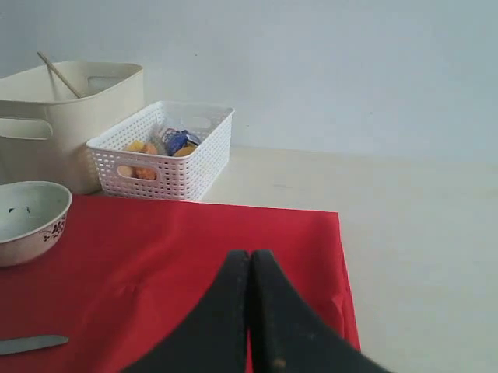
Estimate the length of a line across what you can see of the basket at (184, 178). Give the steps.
True size ≈ 22.2 cm
Edge pixels: (87, 144), (229, 155)
Size in pixels = √((229 - 87)² + (155 - 144)²) = 142 px
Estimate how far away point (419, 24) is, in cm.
55.6
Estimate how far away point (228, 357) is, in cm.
6.4
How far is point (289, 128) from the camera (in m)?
0.68
